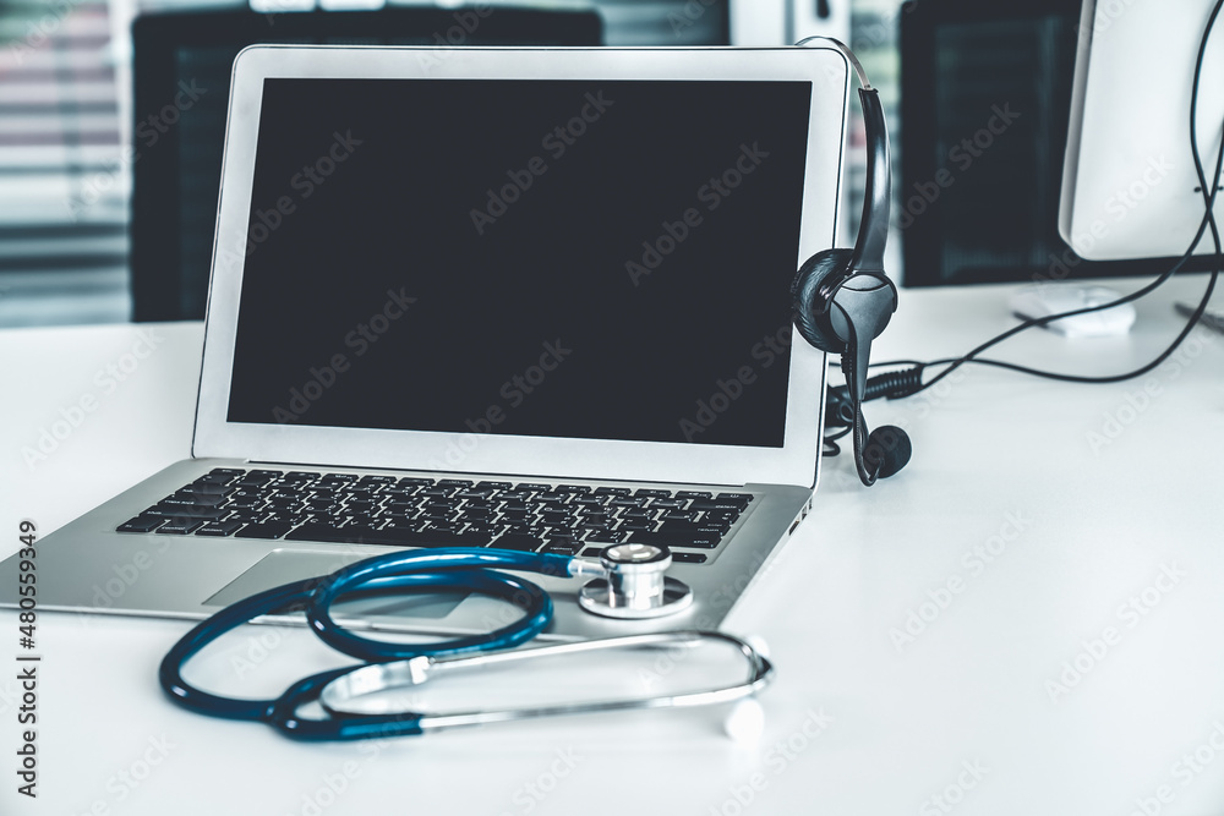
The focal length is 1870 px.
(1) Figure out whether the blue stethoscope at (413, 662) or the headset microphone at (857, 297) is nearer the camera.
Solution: the blue stethoscope
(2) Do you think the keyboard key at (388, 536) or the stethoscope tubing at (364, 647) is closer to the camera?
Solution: the stethoscope tubing
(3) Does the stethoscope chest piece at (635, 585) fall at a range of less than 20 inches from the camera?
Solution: no
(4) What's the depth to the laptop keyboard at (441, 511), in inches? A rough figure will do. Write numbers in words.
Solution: thirty-five inches
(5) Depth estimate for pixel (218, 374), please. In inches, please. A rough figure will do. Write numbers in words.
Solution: thirty-nine inches
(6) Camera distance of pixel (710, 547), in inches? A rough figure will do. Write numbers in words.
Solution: thirty-three inches
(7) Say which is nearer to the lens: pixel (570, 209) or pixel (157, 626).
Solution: pixel (157, 626)
